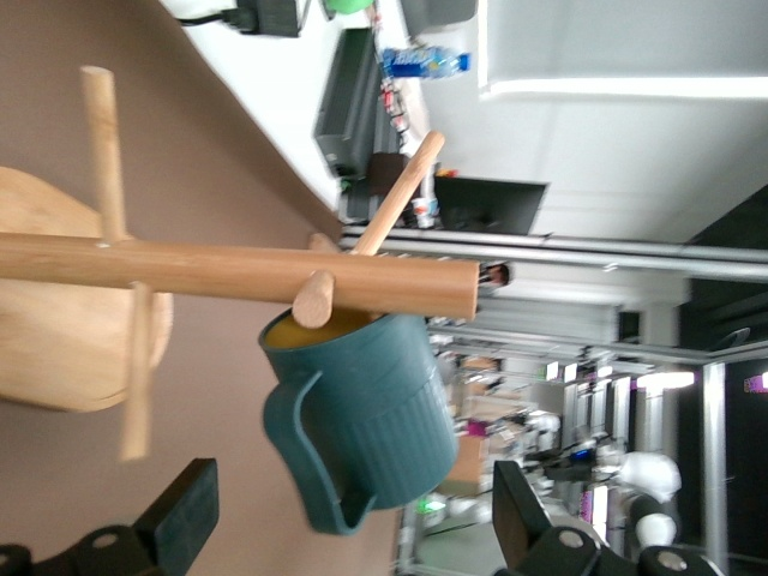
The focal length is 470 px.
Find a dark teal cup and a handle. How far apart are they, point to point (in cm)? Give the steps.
Dark teal cup: at (358, 423), depth ≈ 20.8 cm
Handle: at (331, 516), depth ≈ 19.3 cm
Difference across the image ≈ 3.6 cm
Depth difference = 20.8 - 19.3 = 1.5 cm
Straight-line distance = √(difference across the image² + depth difference²) = √(3.6² + 1.5²) = 3.9 cm
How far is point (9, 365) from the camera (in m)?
0.293
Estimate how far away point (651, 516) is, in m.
1.035
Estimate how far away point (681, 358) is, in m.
1.824
